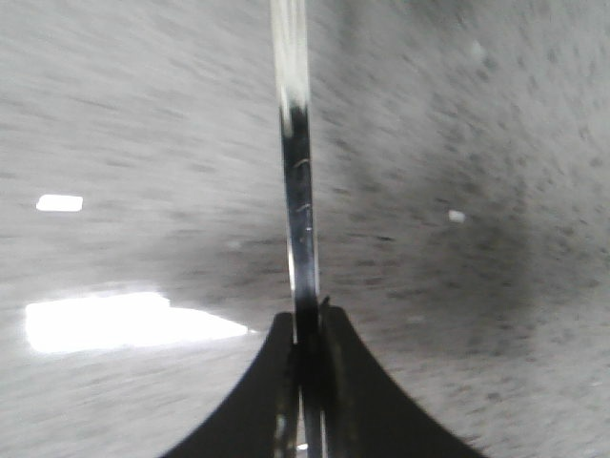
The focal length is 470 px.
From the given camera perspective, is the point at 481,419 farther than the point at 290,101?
Yes

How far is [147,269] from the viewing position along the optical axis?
0.161 m

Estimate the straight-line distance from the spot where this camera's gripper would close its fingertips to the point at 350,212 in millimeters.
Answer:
56

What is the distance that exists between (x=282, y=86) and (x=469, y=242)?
99 mm

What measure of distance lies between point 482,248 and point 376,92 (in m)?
0.064

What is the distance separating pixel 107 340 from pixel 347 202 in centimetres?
9.6

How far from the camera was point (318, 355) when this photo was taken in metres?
0.095

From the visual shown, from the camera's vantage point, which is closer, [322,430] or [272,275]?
[322,430]

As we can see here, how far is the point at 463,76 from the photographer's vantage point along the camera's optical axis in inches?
6.12

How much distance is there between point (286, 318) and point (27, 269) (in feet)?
0.341

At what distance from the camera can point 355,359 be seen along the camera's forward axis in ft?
0.290

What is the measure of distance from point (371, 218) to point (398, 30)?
6.2cm

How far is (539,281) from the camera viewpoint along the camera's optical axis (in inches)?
6.36

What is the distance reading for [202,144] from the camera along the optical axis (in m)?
0.157

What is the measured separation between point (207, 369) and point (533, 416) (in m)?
0.115

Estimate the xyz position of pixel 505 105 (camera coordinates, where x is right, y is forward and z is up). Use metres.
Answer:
(0.067, 0.156, 0.037)

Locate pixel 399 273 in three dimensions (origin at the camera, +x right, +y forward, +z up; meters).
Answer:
(0.034, 0.161, -0.019)

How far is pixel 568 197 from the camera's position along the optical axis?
0.159 metres

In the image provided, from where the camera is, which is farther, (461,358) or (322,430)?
(461,358)

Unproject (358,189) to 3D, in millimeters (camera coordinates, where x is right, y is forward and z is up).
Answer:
(19, 159, 10)

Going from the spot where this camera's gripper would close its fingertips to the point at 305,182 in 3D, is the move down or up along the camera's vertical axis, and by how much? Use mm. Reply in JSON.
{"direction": "up", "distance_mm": 39}

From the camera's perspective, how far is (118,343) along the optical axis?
16.4 cm

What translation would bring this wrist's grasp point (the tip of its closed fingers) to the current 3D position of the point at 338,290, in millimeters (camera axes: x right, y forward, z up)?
(10, 45, 7)

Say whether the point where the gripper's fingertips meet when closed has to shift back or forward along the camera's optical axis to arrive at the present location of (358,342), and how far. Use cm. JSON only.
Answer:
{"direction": "back", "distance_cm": 2.1}

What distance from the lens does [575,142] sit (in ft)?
0.516
